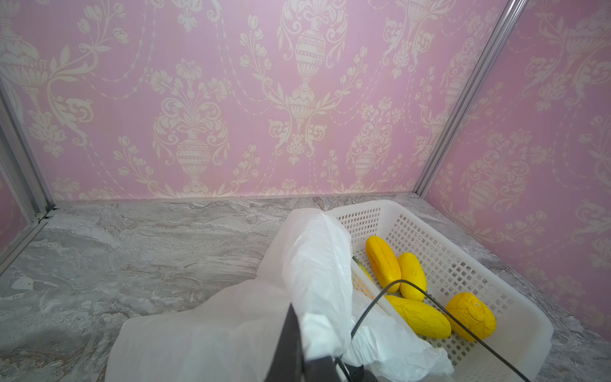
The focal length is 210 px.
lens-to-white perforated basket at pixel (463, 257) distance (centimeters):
44
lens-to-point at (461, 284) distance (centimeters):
44
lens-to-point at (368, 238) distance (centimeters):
52
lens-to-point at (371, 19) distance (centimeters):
55
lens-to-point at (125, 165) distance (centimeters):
53
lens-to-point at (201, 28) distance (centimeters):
45
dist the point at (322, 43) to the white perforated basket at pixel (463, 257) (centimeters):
56
